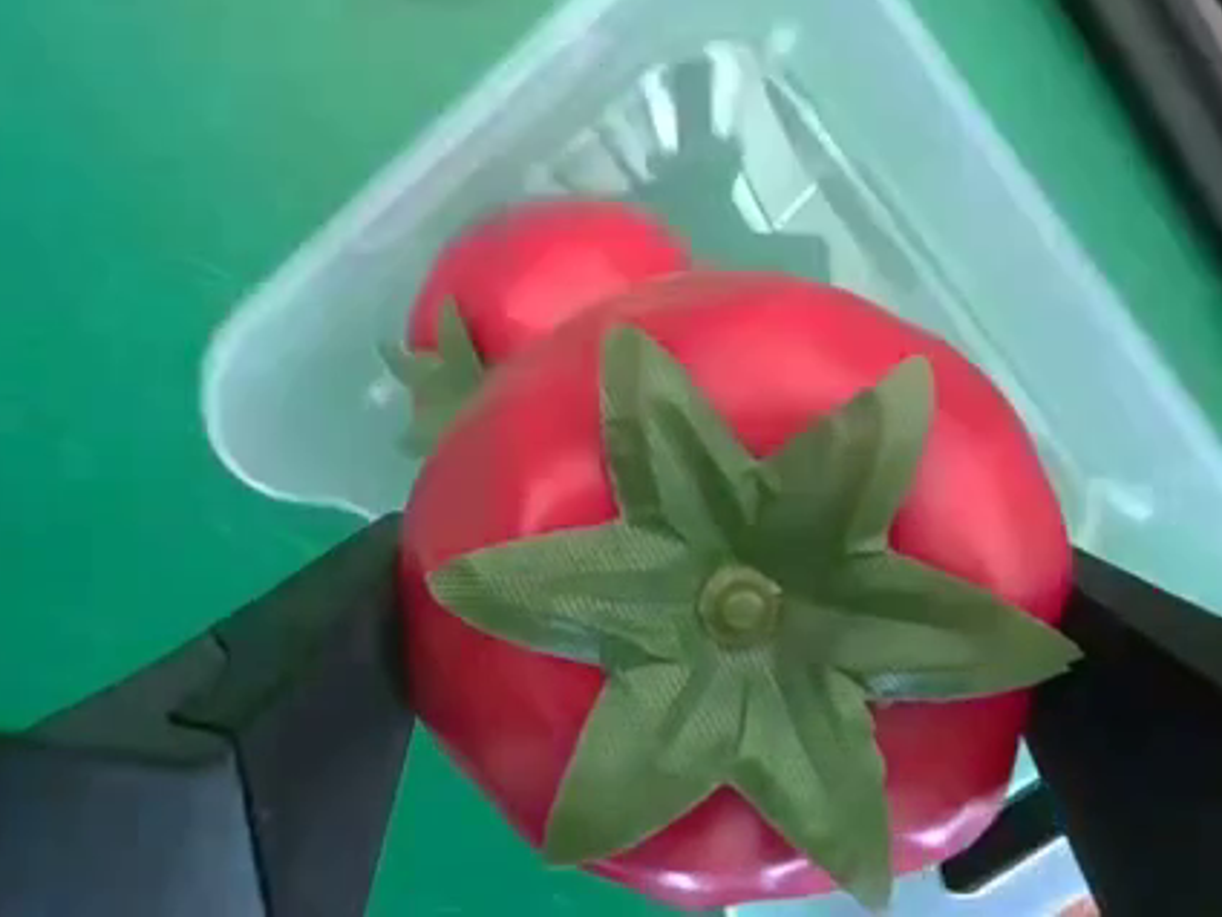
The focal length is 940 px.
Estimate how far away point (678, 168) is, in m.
0.232
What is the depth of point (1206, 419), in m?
0.247
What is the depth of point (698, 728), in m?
0.074
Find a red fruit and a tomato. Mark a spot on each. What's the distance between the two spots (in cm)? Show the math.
Red fruit: pixel (598, 511), depth ≈ 8.0 cm
Tomato: pixel (782, 344), depth ≈ 8.3 cm
Difference in the image plane ≈ 2.2 cm
Depth difference = 8.3 - 8.0 = 0.3 cm
Total distance = √(difference in the image plane² + depth difference²) = √(2.2² + 0.3²) = 2.2 cm
